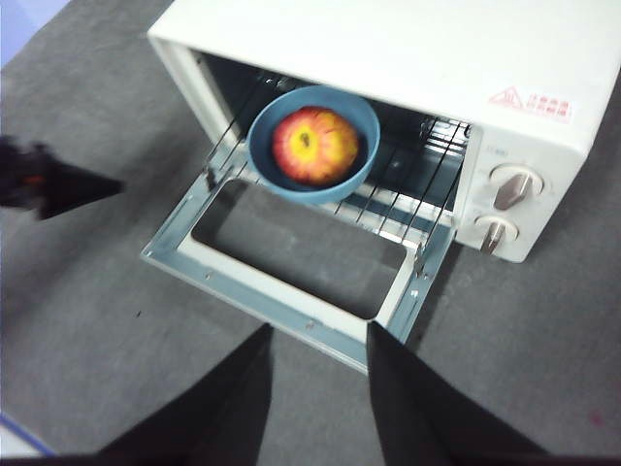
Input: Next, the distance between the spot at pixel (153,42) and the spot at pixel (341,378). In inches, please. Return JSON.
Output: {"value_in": 13.8}
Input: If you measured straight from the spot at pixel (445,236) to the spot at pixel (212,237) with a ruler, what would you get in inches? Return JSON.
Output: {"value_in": 10.3}
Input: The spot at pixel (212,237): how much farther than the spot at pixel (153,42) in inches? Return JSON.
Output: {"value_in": 4.9}
